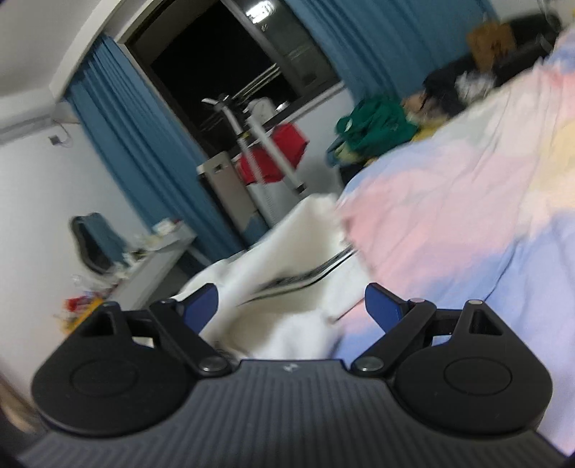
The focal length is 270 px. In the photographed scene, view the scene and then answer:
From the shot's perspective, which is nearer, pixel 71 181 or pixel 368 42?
pixel 368 42

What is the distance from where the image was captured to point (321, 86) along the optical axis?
1.64 meters

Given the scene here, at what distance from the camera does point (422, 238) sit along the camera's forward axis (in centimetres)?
35.6

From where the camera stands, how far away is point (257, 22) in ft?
4.92

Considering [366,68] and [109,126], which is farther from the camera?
[109,126]

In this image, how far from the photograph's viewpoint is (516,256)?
22.6cm

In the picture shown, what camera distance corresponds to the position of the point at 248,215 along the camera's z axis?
1.34 metres

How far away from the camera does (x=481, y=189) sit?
1.142ft

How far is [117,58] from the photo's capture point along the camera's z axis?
149.9cm

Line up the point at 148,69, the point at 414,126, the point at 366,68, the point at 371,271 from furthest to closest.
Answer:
the point at 148,69, the point at 366,68, the point at 414,126, the point at 371,271

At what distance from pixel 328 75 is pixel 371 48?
1.266 ft

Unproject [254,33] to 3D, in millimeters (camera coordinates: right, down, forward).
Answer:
(-272, -1354, 1538)

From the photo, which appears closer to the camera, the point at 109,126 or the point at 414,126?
the point at 414,126

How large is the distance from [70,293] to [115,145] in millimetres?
1252

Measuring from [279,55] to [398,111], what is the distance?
93.5 cm

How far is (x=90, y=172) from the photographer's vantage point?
1745mm

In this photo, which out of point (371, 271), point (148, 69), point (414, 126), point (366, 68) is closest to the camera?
point (371, 271)

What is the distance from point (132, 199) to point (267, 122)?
1324mm

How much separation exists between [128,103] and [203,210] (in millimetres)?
1084

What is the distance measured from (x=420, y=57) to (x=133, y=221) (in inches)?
98.28

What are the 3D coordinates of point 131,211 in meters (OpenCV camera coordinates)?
(-1.391, -0.118, 2.022)

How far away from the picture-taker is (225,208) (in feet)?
3.76

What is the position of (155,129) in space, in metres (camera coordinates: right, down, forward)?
(-1.034, -0.723, 1.748)
